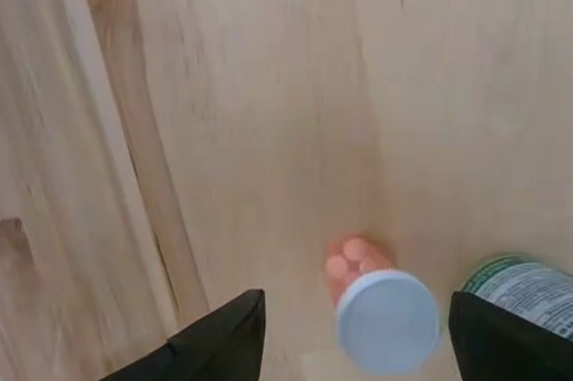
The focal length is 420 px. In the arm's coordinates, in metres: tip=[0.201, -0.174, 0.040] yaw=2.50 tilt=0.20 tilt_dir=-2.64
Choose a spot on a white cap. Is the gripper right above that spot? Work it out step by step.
White cap: pixel (384, 321)
Spot straight below the gripper: (361, 301)
Error right in the picture ≈ 0.007 m
Error up in the picture ≈ -0.006 m
Picture right, in the arm's axes = (cos(yaw), sin(yaw)) = (cos(2.50), sin(2.50)) = (-0.801, 0.598)
Picture up, in the arm's axes = (-sin(yaw), cos(yaw)) = (-0.598, -0.801)
Move = error right * picture right + error up * picture up = 0.007 * (-0.801, 0.598) + (-0.006) * (-0.598, -0.801) = (-0.002, 0.009) m
Goal = tip + move = (0.201, -0.174) + (-0.002, 0.009) = (0.199, -0.165) m
Distance to move = sqrt((-0.002)^2 + 0.009^2) = 0.009 m
Lined up (within 0.02 m)? 0.009 < 0.02, so yes
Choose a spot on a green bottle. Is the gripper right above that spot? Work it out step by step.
Green bottle: pixel (567, 313)
Spot straight below the gripper: (361, 301)
Error right in the picture ≈ 0.064 m
Error up in the picture ≈ -0.007 m
Picture right, in the arm's axes = (cos(yaw), sin(yaw)) = (cos(2.50), sin(2.50)) = (-0.801, 0.598)
Picture up, in the arm's axes = (-sin(yaw), cos(yaw)) = (-0.598, -0.801)
Move = error right * picture right + error up * picture up = 0.064 * (-0.801, 0.598) + (-0.007) * (-0.598, -0.801) = (-0.047, 0.044) m
Goal = tip + move = (0.201, -0.174) + (-0.047, 0.044) = (0.154, -0.130) m
Distance to move = sqrt((-0.047)^2 + 0.044^2) = 0.064 m
Lined up (within 0.02 m)? 0.064 >= 0.02, so no
